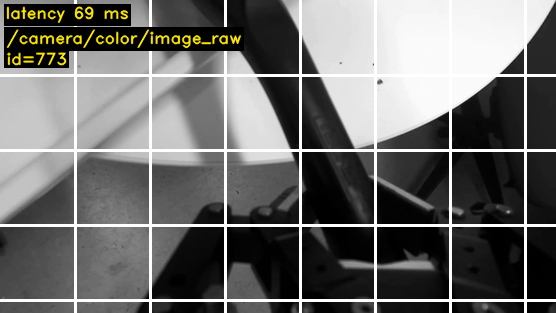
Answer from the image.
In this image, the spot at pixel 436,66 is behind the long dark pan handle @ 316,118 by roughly 13.5 cm.
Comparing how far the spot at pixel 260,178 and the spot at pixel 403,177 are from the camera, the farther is the spot at pixel 403,177.
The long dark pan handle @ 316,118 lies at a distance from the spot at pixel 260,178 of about 83.1 cm.
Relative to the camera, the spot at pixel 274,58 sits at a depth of 13.2 cm.
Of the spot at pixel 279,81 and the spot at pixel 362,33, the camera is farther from the spot at pixel 362,33.
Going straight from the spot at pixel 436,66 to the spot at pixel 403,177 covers 91.2 cm.
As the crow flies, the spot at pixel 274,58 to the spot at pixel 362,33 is 13.9 cm.
